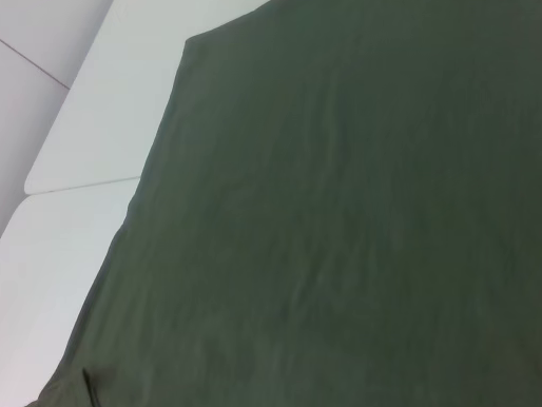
Give me the range from the camera to the shirt seen at (381, 224). Measure in meters. No need to be exact. Reply in plain English.
Answer: About 0.41 m from the camera.
Depth to the surface at (378, 275), please. Measure in meters. No need to be exact. Reply in plain English.
Answer: It's roughly 0.39 m from the lens.
How far off is the surface at (291, 11) from whoever took this picture (meters)? No need to be exact. Reply in plain English.
Answer: The surface at (291, 11) sits about 0.63 m away.
Depth ordering question: the surface at (42, 382) in front of the surface at (503, 264) relative to the camera?
Answer: no
Along the viewing direction, how far away is the surface at (144, 309) (meters)? No need to be exact. Reply in plain English.
Answer: Roughly 0.54 m.
The surface at (144, 396) — depth (meters)? No need to be exact. Reply in plain English.
Answer: Looks like 0.48 m.
